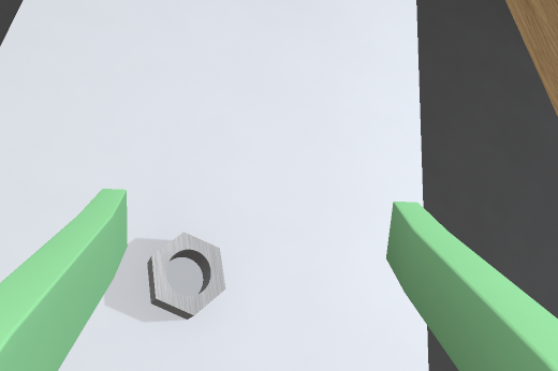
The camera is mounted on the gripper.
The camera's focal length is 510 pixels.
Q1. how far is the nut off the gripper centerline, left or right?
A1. Roughly 2.4 cm left.

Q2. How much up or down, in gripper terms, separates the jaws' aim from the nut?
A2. About 7.2 cm down.

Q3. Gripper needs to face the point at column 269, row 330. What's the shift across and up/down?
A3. Needs 1.2 cm right and 11.2 cm down to point at the point at column 269, row 330.

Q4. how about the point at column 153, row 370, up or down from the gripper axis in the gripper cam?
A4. Down in the wrist-cam view.

